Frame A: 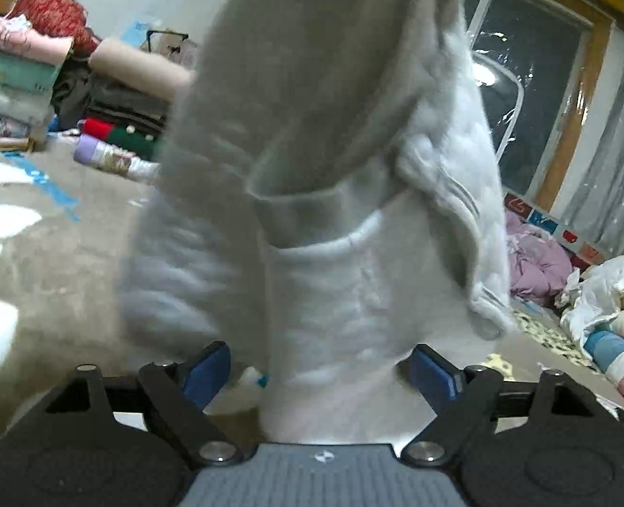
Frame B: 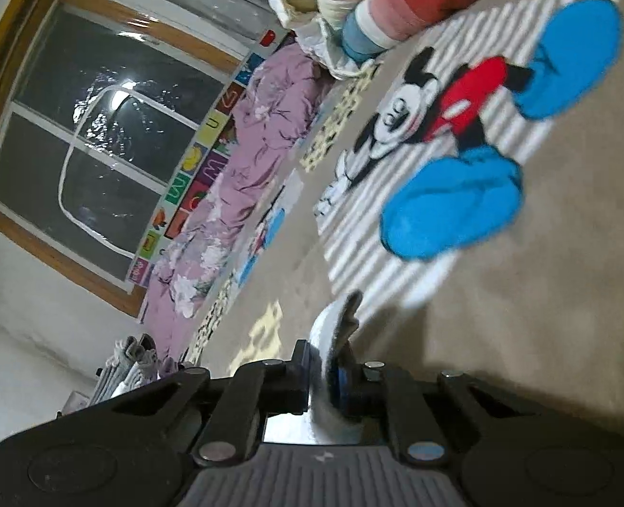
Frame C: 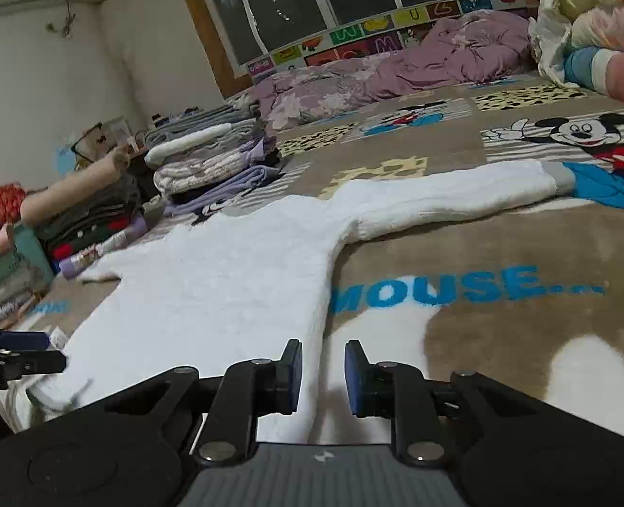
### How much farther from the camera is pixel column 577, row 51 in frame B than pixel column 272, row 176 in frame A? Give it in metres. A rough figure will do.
0.02 meters.

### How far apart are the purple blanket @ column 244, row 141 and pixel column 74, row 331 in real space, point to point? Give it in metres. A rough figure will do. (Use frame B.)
1.66 meters.

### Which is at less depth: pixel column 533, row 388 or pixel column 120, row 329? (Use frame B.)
Pixel column 533, row 388.

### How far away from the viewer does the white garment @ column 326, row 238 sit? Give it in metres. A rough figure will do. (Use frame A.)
0.10 meters.

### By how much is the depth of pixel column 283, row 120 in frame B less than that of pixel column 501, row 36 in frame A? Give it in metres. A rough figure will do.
0.30 meters.

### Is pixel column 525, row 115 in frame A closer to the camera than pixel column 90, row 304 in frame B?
Yes.

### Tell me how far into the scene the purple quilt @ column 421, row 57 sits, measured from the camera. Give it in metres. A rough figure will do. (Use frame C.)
1.31 meters.

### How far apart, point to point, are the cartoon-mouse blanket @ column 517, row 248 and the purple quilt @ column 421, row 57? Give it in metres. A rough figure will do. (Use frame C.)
1.42 meters.

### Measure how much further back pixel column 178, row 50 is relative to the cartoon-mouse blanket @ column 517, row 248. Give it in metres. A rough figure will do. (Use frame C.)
1.69 meters.

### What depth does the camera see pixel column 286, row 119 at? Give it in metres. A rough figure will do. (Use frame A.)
0.10 meters.

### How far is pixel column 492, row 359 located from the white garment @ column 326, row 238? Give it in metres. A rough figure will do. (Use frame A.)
0.43 meters.

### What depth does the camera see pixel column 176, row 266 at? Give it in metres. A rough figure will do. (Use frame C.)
0.38 meters.

